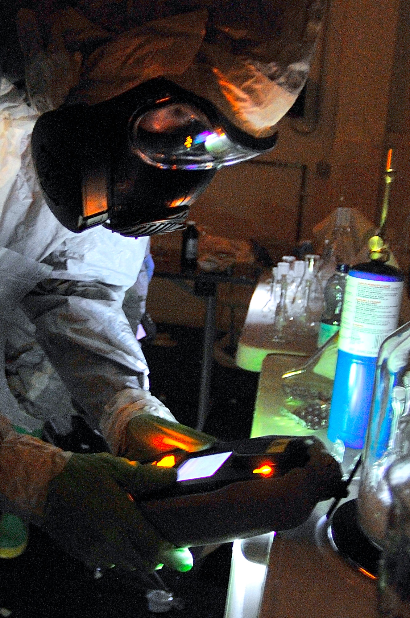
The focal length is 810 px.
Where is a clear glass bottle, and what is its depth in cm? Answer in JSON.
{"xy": [281, 314], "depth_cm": 160.4}
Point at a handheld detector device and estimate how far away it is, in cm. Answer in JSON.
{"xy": [244, 489], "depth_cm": 82.9}
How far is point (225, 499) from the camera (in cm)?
82.7
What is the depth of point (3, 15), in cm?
111.2
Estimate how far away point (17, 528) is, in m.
1.63
